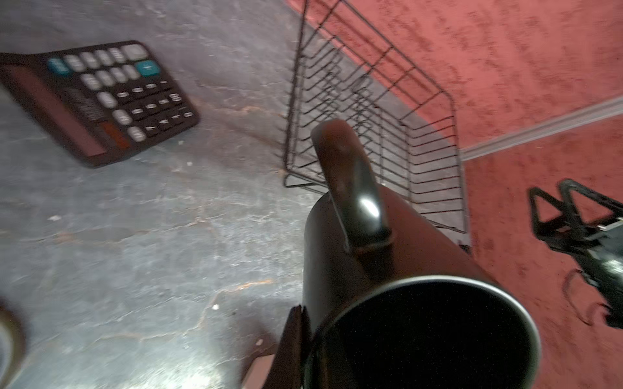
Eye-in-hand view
Order the point at (566, 365) and the point at (262, 273) by distance to the camera: which is closest? point at (262, 273)
If you stretched a string from the point at (358, 21) straight to the point at (161, 305), how long would it be, in inches? Just the number. 24.5
The point at (358, 21) or the point at (558, 185): which one is farther away from the camera? point at (358, 21)
Please identify which of the point at (189, 39) and the point at (161, 305) is nearest the camera. point at (161, 305)
Range to the point at (164, 291), in inches? Just the number. 10.2
